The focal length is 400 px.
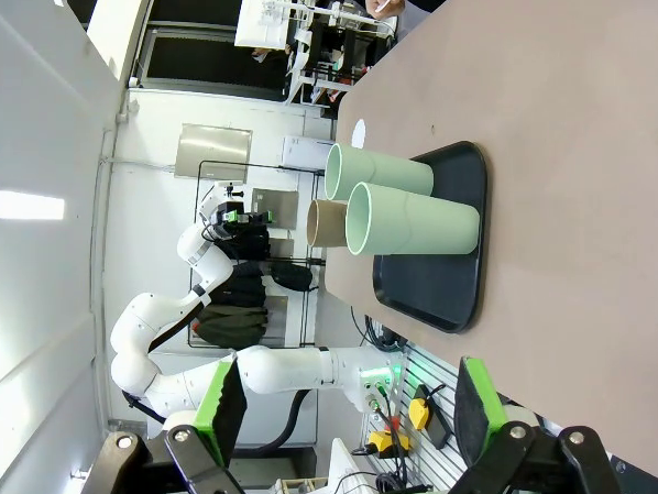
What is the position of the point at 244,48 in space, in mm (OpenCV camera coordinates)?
(-1005, -2348, 4277)

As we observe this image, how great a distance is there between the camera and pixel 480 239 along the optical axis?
1.576ft

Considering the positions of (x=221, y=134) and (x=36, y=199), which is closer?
(x=36, y=199)

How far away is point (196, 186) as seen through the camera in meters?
4.09

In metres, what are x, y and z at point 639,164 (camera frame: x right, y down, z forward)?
(0.264, -0.073, 0.263)

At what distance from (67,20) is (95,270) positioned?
2424 mm

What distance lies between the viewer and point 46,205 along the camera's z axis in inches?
96.53

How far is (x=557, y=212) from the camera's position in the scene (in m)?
0.36

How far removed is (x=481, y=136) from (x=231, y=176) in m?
3.94

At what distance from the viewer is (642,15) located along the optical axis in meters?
0.24

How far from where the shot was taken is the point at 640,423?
0.765 feet

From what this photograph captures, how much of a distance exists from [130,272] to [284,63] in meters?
2.95

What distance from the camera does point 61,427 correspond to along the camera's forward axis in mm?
2605

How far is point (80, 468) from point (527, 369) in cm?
411.5

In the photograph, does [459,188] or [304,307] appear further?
[304,307]

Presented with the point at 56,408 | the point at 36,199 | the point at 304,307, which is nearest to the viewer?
the point at 36,199

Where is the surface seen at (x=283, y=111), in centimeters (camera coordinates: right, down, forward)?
(-51.8, -152.5, 431.7)

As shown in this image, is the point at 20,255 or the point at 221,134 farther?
the point at 221,134

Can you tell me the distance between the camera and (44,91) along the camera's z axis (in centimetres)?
213.1

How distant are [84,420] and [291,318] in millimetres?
2507

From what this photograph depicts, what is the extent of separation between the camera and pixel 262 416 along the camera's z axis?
14.185 feet

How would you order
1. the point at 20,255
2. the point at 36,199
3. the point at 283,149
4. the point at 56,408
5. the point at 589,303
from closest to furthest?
the point at 589,303 → the point at 20,255 → the point at 36,199 → the point at 56,408 → the point at 283,149

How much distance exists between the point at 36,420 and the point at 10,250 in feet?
4.05
